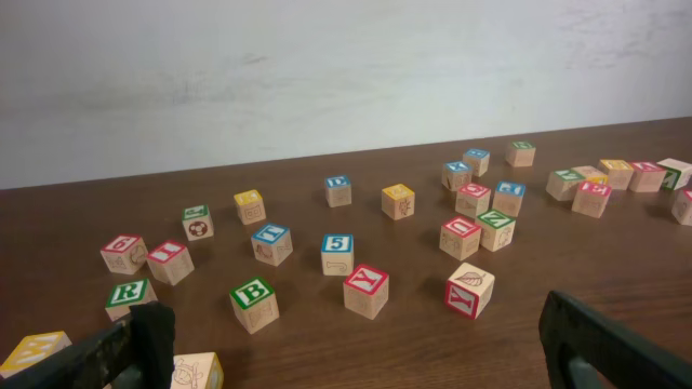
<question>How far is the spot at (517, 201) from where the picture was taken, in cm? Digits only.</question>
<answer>41.9</answer>
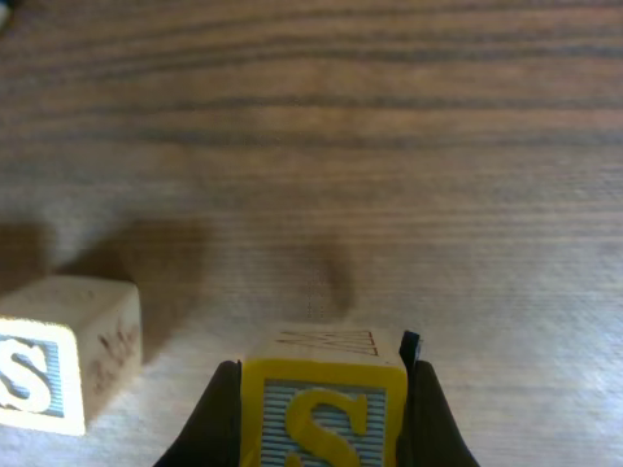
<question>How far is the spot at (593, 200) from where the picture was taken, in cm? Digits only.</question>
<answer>10.9</answer>
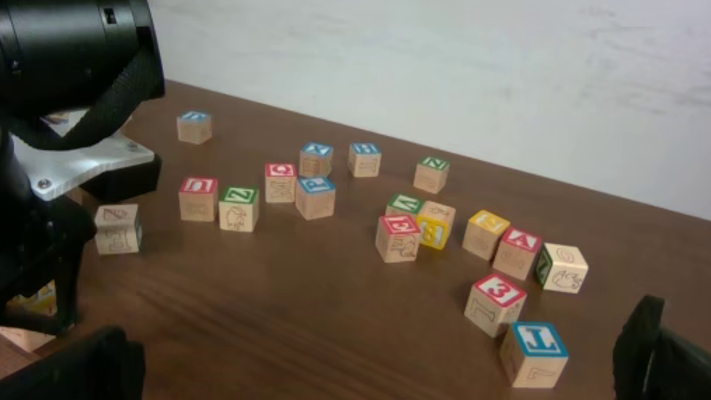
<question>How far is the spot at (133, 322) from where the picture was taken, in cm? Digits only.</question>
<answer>31.6</answer>
